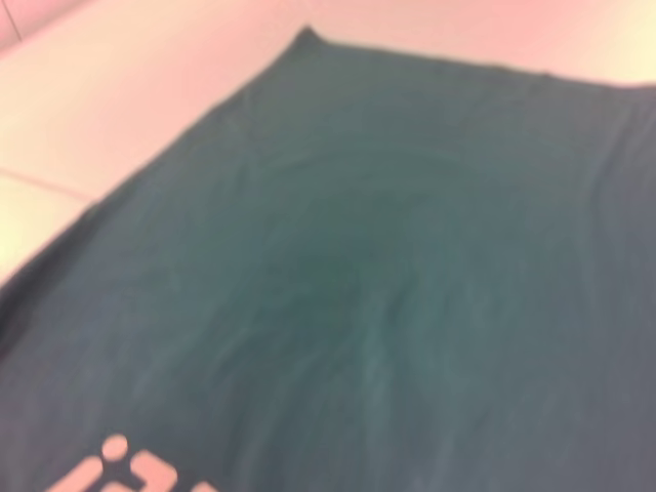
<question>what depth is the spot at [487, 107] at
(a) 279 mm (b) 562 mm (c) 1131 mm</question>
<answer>(b) 562 mm</answer>
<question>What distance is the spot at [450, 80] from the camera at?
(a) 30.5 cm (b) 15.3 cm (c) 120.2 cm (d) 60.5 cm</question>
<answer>(d) 60.5 cm</answer>
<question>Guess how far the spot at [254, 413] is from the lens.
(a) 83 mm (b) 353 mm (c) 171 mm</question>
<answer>(b) 353 mm</answer>
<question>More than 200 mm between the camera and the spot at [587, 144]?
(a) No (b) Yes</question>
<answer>(b) Yes</answer>
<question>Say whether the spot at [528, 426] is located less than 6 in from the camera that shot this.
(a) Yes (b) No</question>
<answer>(b) No</answer>
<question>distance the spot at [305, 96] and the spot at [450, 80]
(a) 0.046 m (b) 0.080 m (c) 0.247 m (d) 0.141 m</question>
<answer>(d) 0.141 m</answer>
